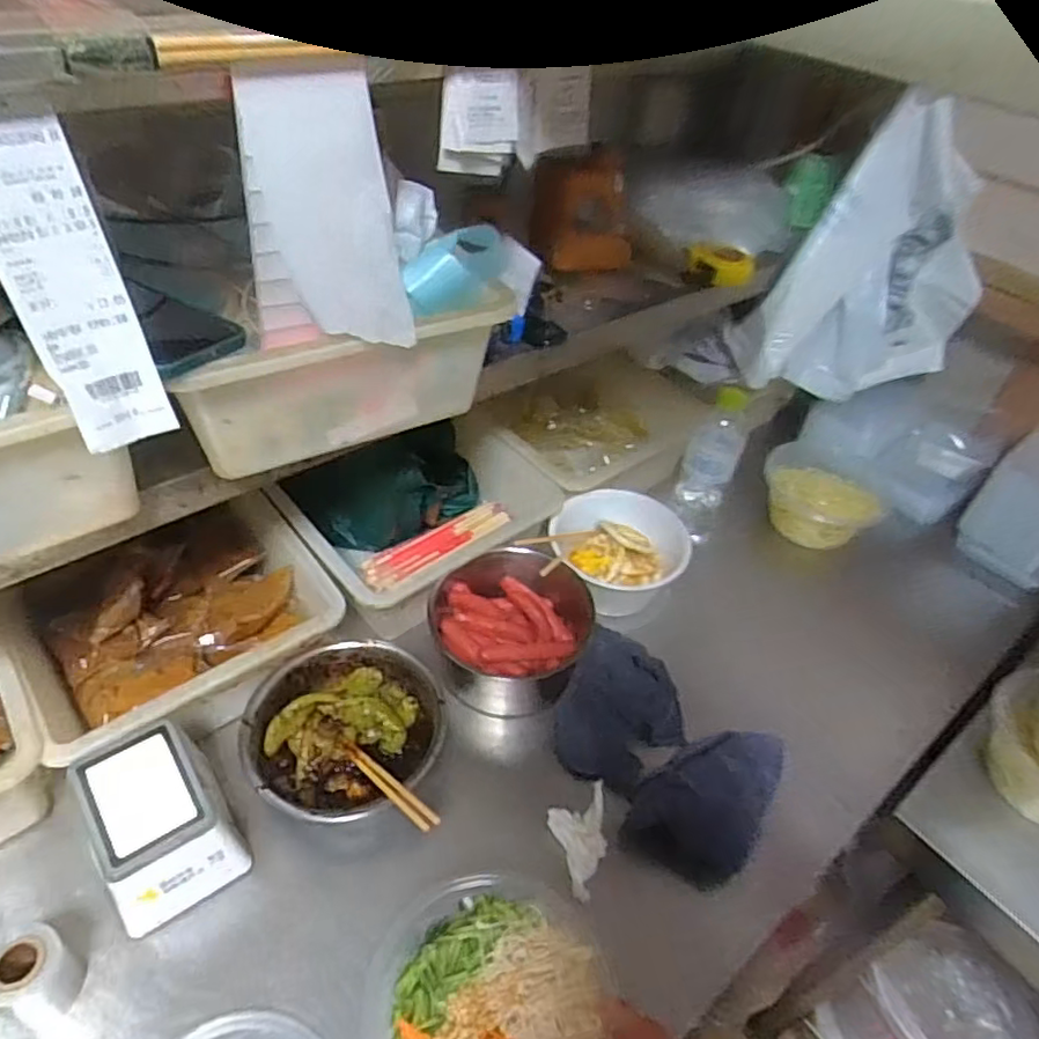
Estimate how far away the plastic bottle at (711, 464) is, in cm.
88.1
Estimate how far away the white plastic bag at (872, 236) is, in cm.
91.5
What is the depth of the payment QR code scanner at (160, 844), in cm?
58.1
